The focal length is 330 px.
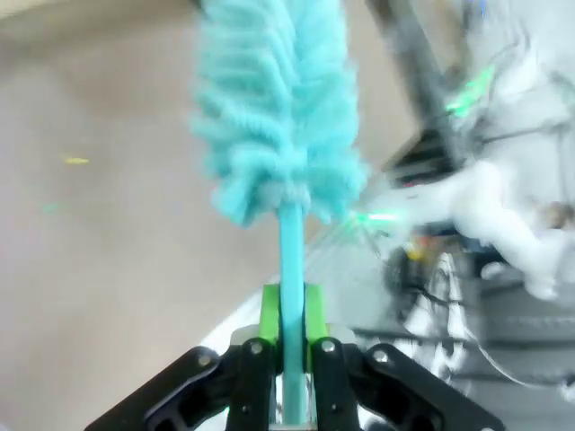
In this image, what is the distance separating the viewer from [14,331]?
27.0cm

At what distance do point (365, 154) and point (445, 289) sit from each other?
0.705 m

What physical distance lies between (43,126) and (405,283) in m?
1.121

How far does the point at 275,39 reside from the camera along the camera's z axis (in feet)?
0.360

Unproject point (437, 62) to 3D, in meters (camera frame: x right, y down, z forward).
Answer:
(0.924, -0.978, 1.705)

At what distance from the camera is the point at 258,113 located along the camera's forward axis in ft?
0.369

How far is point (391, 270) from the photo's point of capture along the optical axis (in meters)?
1.058

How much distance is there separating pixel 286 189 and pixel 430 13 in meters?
2.455

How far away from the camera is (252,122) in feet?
0.363

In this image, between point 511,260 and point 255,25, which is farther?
point 511,260

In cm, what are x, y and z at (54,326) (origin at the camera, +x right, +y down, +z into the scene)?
(-28.1, 12.7, 30.7)

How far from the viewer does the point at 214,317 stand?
46.4 cm

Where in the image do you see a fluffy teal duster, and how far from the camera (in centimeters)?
[269, 100], 11.2 centimeters

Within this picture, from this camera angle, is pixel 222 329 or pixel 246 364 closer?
pixel 246 364

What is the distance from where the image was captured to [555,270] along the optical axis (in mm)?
680

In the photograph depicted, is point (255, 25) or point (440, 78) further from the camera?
point (440, 78)

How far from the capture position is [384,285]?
104.1cm

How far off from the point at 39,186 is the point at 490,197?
955mm
